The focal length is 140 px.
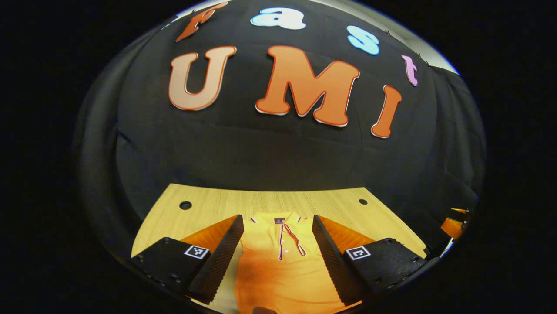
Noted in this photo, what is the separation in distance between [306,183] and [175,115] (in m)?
0.70

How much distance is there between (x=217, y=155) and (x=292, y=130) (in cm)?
32.6

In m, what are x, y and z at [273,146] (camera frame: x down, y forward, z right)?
(-0.059, 0.548, -0.017)

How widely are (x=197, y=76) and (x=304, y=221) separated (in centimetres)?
76.3

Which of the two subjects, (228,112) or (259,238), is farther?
(228,112)

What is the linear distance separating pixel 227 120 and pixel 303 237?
0.55 m

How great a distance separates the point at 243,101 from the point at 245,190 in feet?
1.48

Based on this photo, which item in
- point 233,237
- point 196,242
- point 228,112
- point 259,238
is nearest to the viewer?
point 196,242

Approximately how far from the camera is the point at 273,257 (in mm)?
313

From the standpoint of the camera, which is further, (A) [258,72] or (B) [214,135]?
(B) [214,135]

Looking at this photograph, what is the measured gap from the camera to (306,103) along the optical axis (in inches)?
18.04

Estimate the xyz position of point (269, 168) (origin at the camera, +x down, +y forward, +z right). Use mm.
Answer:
(44, 601, -37)

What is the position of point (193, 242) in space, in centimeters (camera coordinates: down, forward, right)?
(7.4, 7.6, -6.7)

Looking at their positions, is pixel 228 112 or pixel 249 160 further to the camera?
pixel 249 160

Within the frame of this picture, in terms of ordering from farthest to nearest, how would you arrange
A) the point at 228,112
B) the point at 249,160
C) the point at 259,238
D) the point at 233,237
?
the point at 249,160, the point at 228,112, the point at 259,238, the point at 233,237

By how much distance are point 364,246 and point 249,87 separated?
0.53 meters

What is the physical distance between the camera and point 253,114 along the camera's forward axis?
475 millimetres

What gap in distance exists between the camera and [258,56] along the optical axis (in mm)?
368

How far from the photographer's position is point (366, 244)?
0.07m

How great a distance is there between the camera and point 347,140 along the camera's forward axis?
1.820 feet

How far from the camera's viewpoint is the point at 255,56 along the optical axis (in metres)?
0.37

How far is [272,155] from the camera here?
1.858 ft

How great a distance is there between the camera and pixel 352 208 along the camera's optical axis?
1.922 ft
